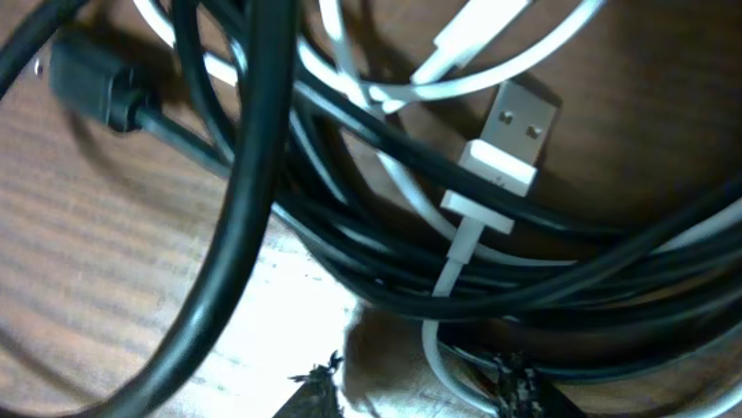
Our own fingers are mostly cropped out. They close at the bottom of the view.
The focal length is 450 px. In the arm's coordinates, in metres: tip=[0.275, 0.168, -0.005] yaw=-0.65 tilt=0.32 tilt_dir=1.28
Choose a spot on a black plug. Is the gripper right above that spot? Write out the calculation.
Black plug: pixel (102, 87)
Where the gripper would land: (409, 390)
Gap right in the picture ≈ -0.064 m
Gap up in the picture ≈ 0.067 m
Picture right, in the arm's axes = (cos(yaw), sin(yaw)) = (cos(-0.65), sin(-0.65)) = (0.796, -0.605)
Picture up, in the arm's axes = (-sin(yaw), cos(yaw)) = (0.605, 0.796)
Move = gap right * picture right + gap up * picture up = -0.064 * (0.796, -0.605) + 0.067 * (0.605, 0.796) = (-0.010, 0.092) m
Target = tip + move = (0.275, 0.168) + (-0.010, 0.092) = (0.265, 0.260) m
Distance to move = sqrt((-0.010)^2 + 0.092^2) = 0.093 m
Lined up (within 0.02 m)? 0.093 >= 0.02, so no
